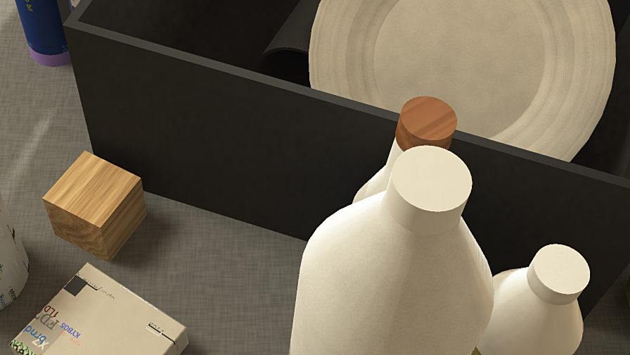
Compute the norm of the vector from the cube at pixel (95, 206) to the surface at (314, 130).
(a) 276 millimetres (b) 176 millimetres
(b)
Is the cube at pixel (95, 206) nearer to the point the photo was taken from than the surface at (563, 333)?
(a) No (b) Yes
(a)
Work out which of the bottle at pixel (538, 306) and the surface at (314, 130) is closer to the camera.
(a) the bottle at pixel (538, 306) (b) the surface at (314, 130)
(a)
